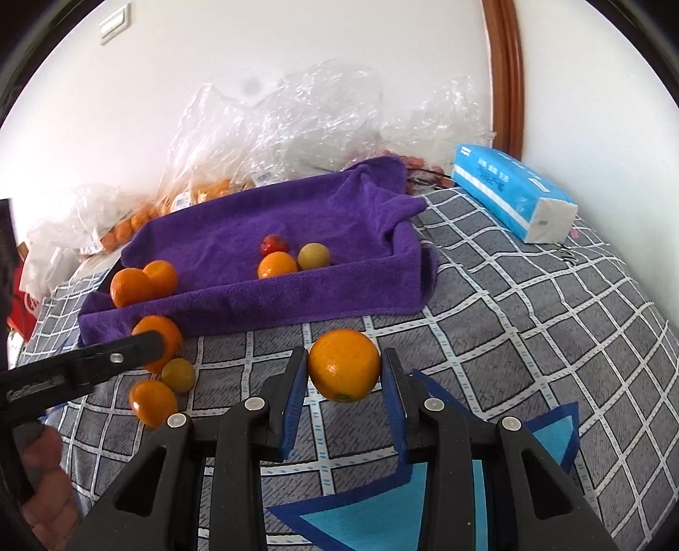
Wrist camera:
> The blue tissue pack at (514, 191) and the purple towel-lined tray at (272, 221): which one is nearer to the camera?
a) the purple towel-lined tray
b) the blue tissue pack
b
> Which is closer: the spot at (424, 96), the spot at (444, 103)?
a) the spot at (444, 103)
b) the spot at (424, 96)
a
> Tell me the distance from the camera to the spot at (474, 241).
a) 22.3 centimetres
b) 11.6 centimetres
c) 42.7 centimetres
a
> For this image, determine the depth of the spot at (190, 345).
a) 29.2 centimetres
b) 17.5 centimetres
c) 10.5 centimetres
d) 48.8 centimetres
b
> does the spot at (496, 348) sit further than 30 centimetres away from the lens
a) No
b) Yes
a
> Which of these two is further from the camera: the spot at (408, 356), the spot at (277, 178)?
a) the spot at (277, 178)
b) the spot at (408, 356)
a
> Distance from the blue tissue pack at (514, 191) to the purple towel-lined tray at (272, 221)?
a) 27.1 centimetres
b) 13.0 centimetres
a
